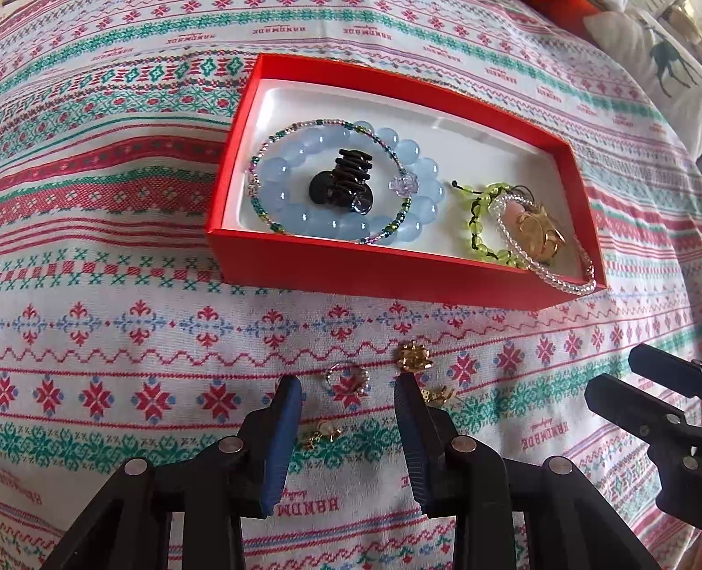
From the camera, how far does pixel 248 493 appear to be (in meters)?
0.057

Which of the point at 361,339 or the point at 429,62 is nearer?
the point at 361,339

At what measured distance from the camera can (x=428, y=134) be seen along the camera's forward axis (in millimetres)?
146

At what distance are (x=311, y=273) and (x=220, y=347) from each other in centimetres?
5.6

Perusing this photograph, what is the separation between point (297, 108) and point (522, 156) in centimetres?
13.1

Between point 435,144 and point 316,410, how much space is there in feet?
0.468

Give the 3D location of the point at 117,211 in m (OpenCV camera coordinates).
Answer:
(-0.122, -0.043, 0.129)

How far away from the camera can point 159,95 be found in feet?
0.480

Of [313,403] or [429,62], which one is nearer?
[313,403]

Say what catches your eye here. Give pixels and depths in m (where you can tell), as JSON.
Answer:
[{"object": "pearl-tipped gold earring", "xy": [322, 431], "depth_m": 0.135}, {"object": "silvery ring", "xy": [347, 378]}, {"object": "small gold stud", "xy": [436, 393], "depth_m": 0.152}, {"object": "gold flower-shaped earring", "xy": [413, 356], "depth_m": 0.154}]

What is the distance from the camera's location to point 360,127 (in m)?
0.130

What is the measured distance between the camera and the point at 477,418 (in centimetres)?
15.0

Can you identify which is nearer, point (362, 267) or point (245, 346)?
point (362, 267)

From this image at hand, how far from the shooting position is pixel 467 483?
0.061m

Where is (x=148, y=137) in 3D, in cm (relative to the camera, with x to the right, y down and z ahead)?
(-11.7, -9.0, 13.9)

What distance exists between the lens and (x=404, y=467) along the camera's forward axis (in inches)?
5.35

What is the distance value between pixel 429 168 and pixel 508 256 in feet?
0.180

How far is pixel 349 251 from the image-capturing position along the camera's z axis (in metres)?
0.105
